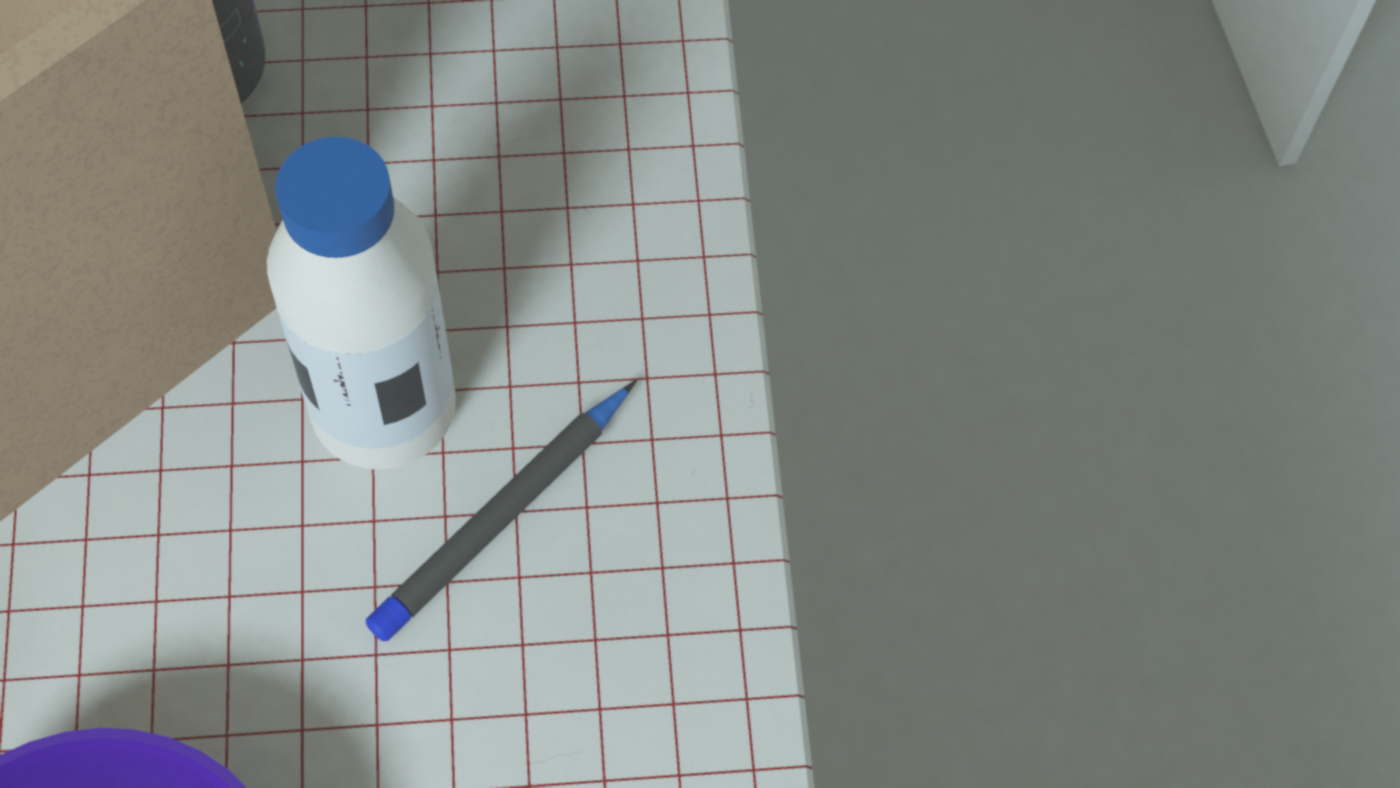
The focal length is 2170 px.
the spot at pixel (284, 201) distance from viewpoint (mm): 569
point-to-point distance the bottle near (360, 307)–the pen near (492, 518) (mm): 95
the bottle near (360, 307) camera distance (mm): 591
the spot at pixel (26, 398) distance from the spot at pixel (241, 67) (mm): 148
range to the pen near (492, 518) (mm): 658
d(the spot at pixel (105, 122), the spot at pixel (445, 635)) (mm): 184
